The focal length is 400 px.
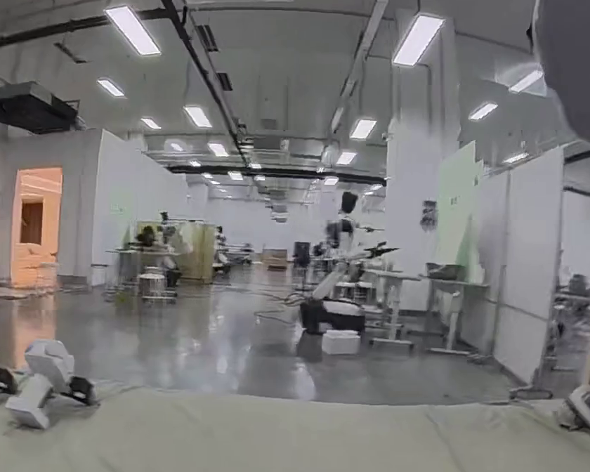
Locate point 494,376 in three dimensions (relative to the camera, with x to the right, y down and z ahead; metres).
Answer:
(1.708, 1.105, 2.968)

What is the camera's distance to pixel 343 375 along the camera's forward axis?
2.846 meters

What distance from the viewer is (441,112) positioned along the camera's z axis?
241.07 inches

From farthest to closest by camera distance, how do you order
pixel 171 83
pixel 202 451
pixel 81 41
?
pixel 171 83 → pixel 81 41 → pixel 202 451

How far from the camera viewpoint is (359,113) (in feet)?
24.272

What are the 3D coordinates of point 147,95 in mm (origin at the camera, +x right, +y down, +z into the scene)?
(-2794, -2862, 7265)

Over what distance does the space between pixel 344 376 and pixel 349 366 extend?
24.3cm

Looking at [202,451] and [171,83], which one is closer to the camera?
[202,451]

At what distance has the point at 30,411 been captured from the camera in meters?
0.607

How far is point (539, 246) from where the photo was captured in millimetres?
2705

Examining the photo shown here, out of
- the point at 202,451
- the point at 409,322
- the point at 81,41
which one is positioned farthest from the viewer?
the point at 81,41

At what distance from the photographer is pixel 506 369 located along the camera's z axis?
9.808 ft

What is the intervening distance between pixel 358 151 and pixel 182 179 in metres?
3.428

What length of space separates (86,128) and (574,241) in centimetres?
1048.6

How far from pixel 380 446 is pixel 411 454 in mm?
67

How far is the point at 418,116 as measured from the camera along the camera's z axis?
20.537 feet

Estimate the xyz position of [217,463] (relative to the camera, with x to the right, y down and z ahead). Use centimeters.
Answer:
(-13.0, 39.0, 60.1)

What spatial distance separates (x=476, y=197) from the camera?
384.2 cm

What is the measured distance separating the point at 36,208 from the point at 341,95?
20.145 ft

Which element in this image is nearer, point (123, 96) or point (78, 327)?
point (78, 327)

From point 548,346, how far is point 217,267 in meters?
5.706

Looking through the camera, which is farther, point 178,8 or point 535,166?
point 178,8

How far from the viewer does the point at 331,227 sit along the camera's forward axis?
4.269 metres
